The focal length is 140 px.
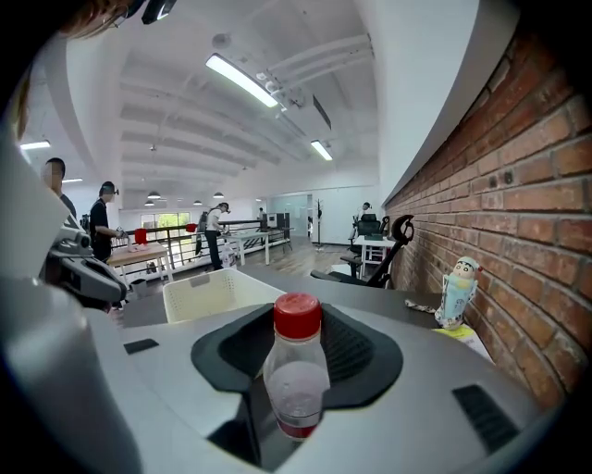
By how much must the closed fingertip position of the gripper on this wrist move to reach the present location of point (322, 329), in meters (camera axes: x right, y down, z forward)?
(0.025, 0.015, -0.016)

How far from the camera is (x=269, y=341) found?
0.09m

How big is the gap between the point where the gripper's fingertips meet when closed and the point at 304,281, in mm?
612

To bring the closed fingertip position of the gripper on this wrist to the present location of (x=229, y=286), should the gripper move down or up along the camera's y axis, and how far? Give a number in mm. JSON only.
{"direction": "down", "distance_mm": 147}

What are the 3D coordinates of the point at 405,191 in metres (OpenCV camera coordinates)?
(1.246, -0.523, 1.339)

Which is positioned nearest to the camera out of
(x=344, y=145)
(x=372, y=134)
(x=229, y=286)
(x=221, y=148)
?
(x=229, y=286)

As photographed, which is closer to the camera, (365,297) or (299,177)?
(365,297)

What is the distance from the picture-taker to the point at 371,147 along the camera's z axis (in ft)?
11.09

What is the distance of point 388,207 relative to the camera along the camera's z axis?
309.4 cm

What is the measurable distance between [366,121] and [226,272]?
3616mm

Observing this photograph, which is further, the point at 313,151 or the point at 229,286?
the point at 313,151

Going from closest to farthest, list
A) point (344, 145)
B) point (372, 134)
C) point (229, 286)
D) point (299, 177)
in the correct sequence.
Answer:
point (229, 286)
point (372, 134)
point (344, 145)
point (299, 177)

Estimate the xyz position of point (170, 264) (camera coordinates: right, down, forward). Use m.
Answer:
(-2.805, 0.618, 2.400)

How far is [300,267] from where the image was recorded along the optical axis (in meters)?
3.09

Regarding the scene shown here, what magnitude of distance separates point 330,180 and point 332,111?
2743 millimetres

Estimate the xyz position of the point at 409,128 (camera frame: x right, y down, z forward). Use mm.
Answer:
(653, -635, 560)

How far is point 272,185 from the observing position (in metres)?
6.01

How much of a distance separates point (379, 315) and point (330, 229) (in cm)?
484.0

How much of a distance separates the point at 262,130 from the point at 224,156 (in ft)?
7.71

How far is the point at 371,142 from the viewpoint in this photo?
3094 millimetres

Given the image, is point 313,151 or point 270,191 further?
point 270,191

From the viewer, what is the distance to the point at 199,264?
2901mm

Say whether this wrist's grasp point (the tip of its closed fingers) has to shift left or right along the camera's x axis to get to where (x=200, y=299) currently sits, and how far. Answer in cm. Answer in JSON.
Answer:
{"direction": "left", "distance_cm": 34.0}

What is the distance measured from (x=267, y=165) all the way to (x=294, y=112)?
4.46m

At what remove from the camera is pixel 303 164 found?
525.5 centimetres

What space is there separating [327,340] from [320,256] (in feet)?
12.51

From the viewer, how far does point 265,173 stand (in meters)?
6.02
